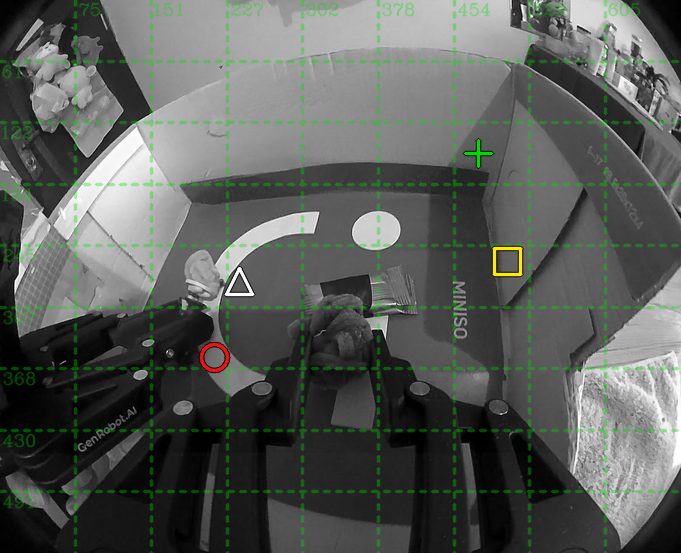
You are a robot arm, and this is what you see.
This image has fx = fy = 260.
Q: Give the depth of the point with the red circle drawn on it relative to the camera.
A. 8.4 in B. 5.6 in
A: B. 5.6 in
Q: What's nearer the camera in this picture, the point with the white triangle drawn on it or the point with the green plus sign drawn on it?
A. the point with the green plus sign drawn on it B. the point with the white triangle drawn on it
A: A. the point with the green plus sign drawn on it
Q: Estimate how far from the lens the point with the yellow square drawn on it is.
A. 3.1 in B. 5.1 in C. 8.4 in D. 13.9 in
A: B. 5.1 in
